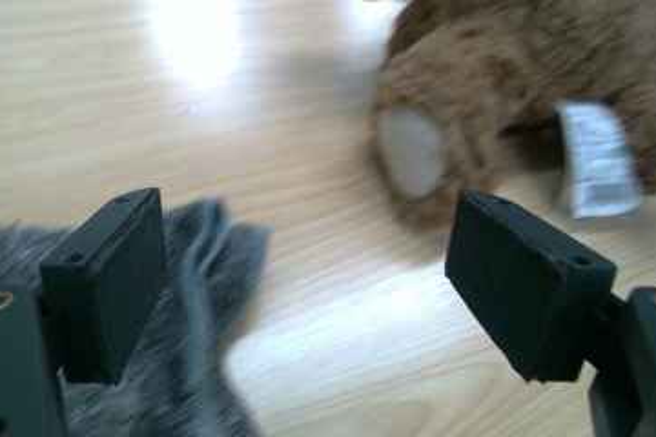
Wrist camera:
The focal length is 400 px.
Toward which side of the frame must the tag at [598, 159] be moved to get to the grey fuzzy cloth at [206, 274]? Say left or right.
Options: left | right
left
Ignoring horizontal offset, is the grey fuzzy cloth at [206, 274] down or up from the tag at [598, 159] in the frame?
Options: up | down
down
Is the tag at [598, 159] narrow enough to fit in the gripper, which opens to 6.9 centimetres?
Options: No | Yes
Yes
